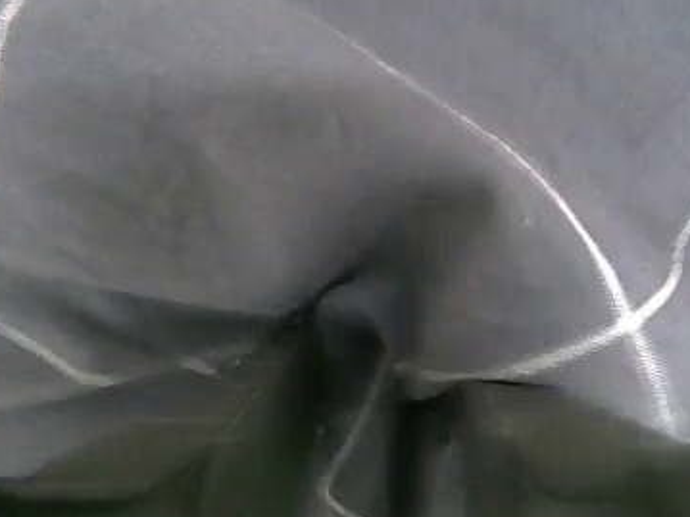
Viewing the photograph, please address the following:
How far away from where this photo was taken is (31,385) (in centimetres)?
12.9

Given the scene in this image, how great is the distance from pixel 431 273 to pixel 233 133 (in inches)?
1.50

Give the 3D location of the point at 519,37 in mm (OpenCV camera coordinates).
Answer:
(26, -34, 111)

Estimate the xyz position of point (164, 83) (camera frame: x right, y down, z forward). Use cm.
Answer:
(-2.8, -2.7, 11.7)

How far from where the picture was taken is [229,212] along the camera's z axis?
12.1 centimetres

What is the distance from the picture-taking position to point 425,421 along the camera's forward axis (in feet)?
0.394

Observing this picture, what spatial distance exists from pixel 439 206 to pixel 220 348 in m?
0.043

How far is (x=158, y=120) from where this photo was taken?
0.390ft

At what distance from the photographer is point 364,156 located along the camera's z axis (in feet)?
0.390

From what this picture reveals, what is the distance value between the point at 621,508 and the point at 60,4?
0.110 meters

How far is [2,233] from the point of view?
0.407 feet

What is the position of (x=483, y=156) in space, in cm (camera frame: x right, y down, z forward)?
(2.2, -1.6, 11.7)

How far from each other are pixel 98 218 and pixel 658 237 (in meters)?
0.090

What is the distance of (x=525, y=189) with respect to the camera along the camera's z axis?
117 mm

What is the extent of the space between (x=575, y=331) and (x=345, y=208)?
4.2cm

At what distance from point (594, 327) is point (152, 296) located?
0.234 feet

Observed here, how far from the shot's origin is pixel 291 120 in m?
0.118

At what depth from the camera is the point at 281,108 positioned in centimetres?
11.8
